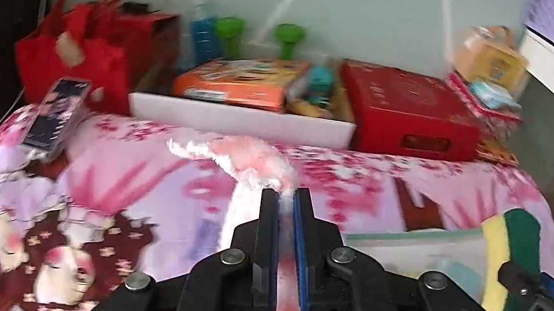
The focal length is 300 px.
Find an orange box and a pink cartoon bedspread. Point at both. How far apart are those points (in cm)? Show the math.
Orange box: at (264, 84), depth ≈ 52.5 cm
Pink cartoon bedspread: at (34, 246), depth ≈ 25.4 cm
Difference in the image plane ≈ 34.7 cm
Depth difference = 52.5 - 25.4 = 27.1 cm
Distance = √(difference in the image plane² + depth difference²) = √(34.7² + 27.1²) = 44.0 cm
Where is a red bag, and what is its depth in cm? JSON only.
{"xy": [102, 46], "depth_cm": 46.5}
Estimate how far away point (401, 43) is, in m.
0.772
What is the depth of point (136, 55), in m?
0.511
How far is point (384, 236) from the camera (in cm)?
36.1
